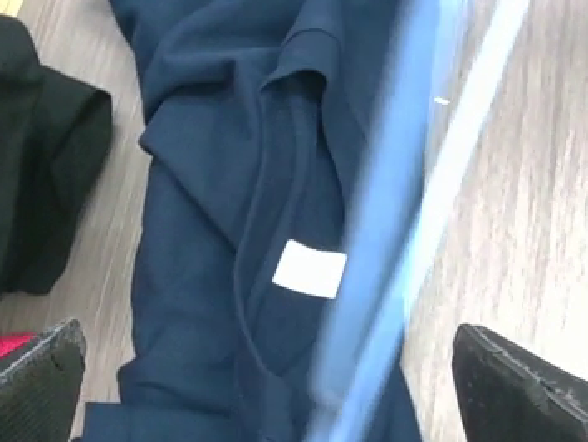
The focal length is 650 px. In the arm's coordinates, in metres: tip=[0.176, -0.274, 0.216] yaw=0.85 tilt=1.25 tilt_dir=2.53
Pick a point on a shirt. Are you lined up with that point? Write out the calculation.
Shirt: pixel (225, 140)
Spot straight below the gripper: (391, 422)
Offset right in the picture: about -0.071 m
Offset up in the picture: about 0.139 m
Picture right, in the arm's axes = (cos(yaw), sin(yaw)) = (cos(0.85), sin(0.85)) = (0.660, 0.751)
Picture up, in the arm's axes = (-sin(yaw), cos(yaw)) = (-0.751, 0.660)
Move = offset right * picture right + offset up * picture up = -0.071 * (0.660, 0.751) + 0.139 * (-0.751, 0.660) = (-0.151, 0.038) m
Target = tip + move = (0.176, -0.274) + (-0.151, 0.038) = (0.025, -0.236) m
Length of the move = sqrt((-0.151)^2 + 0.038^2) = 0.156 m
Lined up (within 0.02 m)? 0.156 >= 0.02, so no
